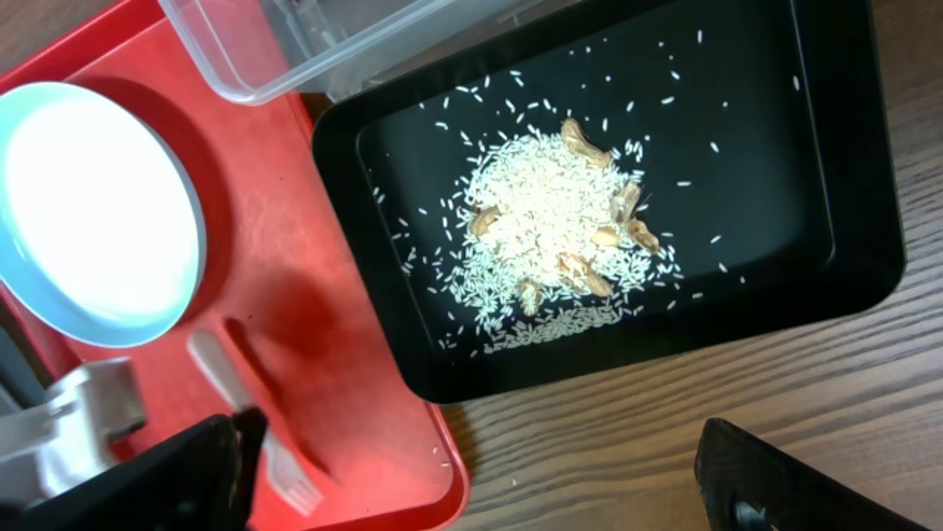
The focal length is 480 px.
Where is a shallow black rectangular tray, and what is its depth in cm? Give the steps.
Position in the image: (793, 192)
Edge pixels: (350, 241), (884, 119)
Span in pixels = sqrt((884 - 350)**2 + (241 - 119)**2) = 548 px
Physical span ~ 27.4 cm
Depth = focal length * physical span / span in pixels = 480 * 27.4 / 548 = 24.0 cm
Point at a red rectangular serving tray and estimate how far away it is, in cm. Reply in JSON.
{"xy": [283, 301], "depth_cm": 33.7}
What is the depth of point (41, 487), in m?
0.242
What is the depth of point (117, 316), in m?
0.356
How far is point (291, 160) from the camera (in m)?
0.307
